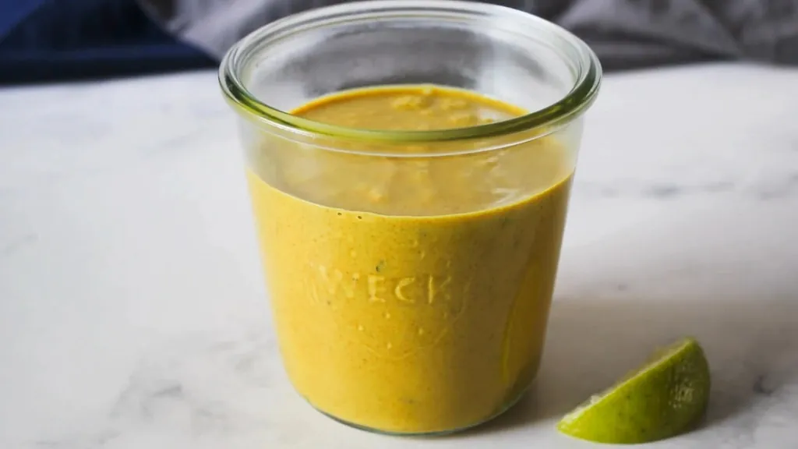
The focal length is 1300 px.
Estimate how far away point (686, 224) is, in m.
0.510
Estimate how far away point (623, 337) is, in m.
0.435
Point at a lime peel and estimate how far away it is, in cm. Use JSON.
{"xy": [648, 400], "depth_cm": 38.0}
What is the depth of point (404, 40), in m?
0.438
